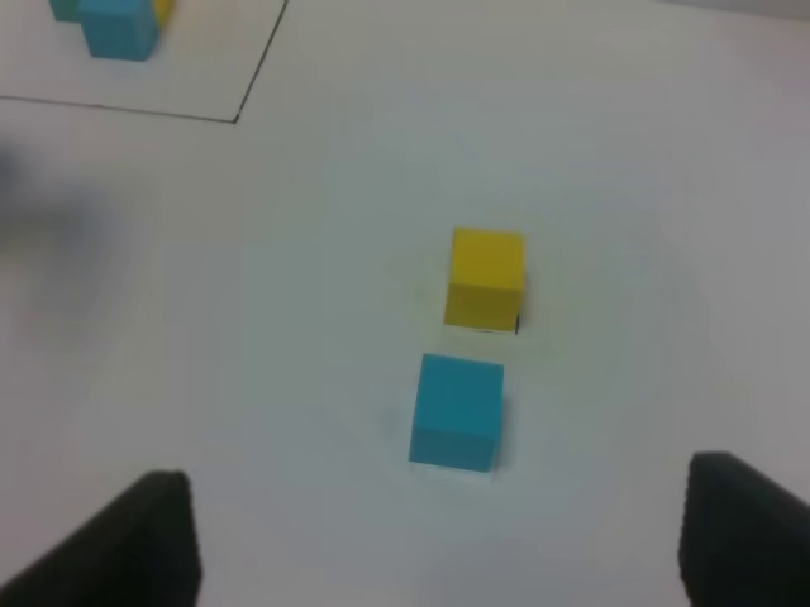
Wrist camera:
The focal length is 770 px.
**Give the distance from the end effector fingertips to the yellow cube @ (486, 278).**
29.8 cm.

**Looking down the gripper's axis, how far ahead of the tips is the sky-blue cube @ (457, 411)?**
21.6 cm.

**Is the sky-blue cube @ (457, 411) to the gripper's left or to its right?**
Right.

